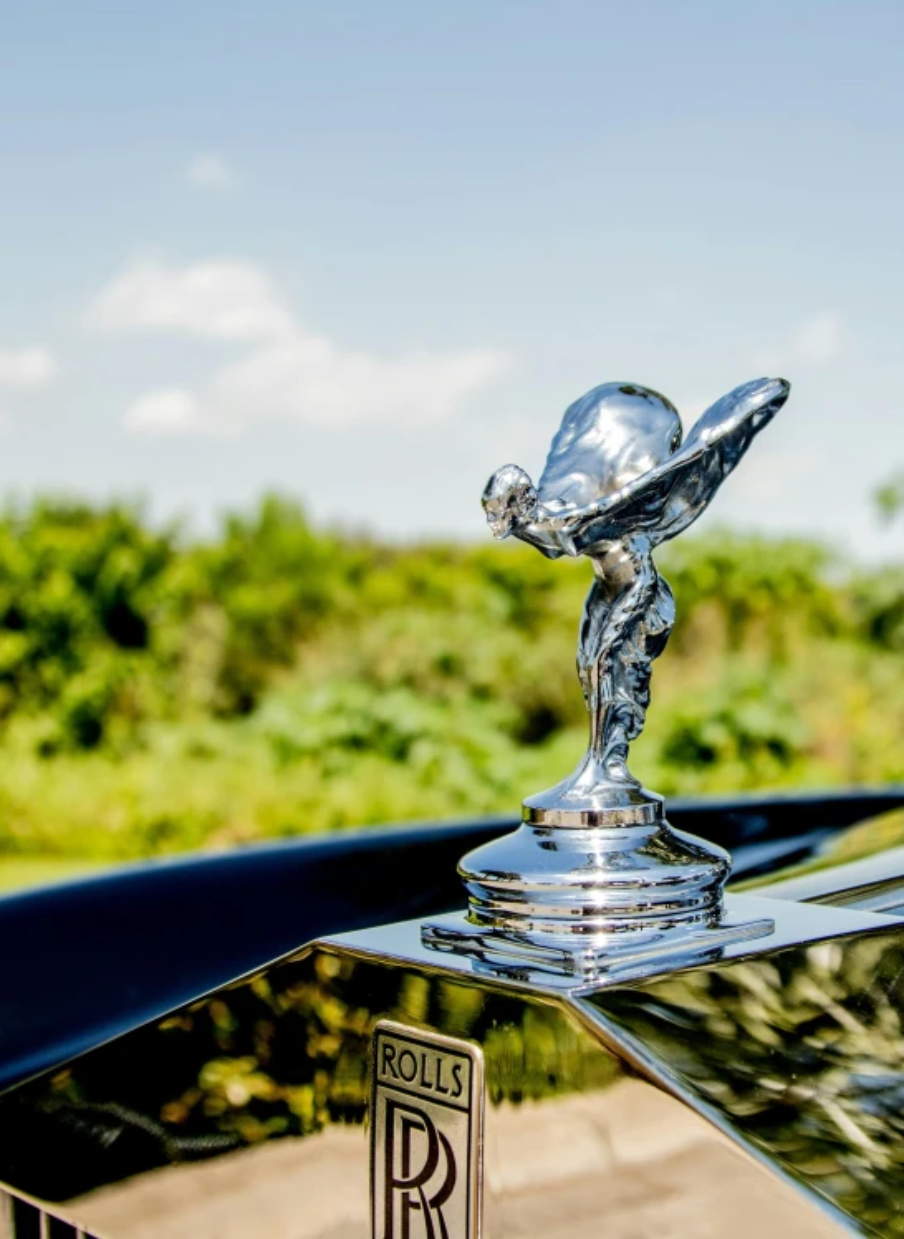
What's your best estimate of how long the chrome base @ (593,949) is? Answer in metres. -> 0.079 m
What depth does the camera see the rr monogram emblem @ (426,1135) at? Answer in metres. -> 0.511 m
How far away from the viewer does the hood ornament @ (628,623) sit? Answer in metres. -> 0.575 m
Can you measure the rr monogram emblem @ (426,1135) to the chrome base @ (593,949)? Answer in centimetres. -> 5.6 cm
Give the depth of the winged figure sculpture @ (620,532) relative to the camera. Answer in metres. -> 0.564 m
